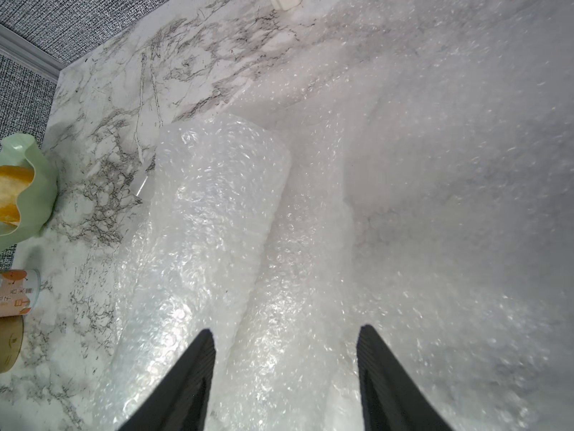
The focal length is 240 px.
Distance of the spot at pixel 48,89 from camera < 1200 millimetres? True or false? True.
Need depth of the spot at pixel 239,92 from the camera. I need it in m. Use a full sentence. The spot at pixel 239,92 is at a depth of 0.317 metres.
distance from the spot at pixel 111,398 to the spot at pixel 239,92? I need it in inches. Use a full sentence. The 3D distance between the spot at pixel 111,398 and the spot at pixel 239,92 comes to 12.3 inches.
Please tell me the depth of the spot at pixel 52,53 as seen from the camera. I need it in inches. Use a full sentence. From the lens, the spot at pixel 52,53 is about 22.0 inches away.
